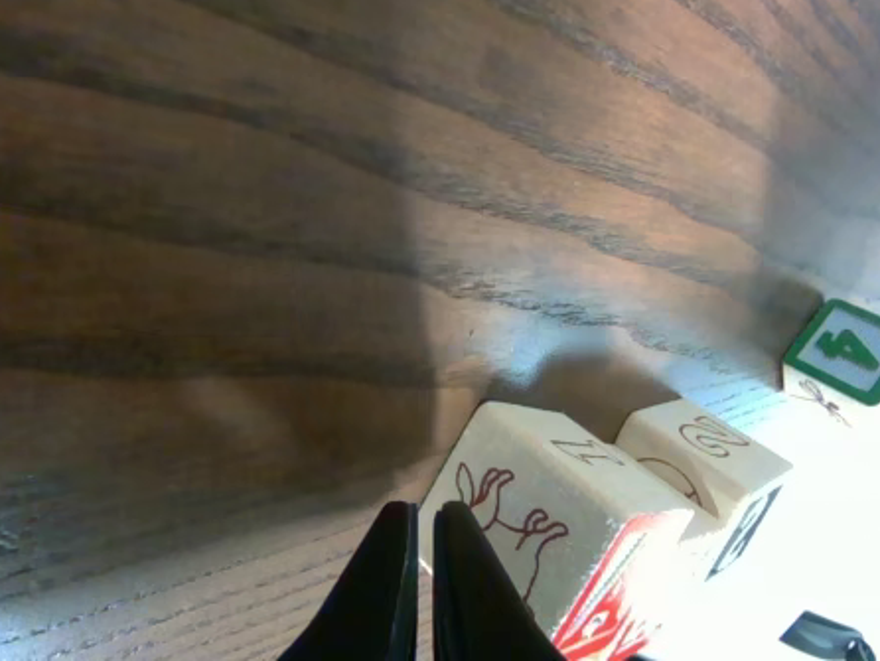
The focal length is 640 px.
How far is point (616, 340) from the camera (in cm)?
13.0
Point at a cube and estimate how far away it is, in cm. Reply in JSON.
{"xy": [853, 354], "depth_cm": 20.1}
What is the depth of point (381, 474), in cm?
9.9
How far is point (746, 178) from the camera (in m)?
0.136
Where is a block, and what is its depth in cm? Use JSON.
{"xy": [581, 515], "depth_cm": 8.9}
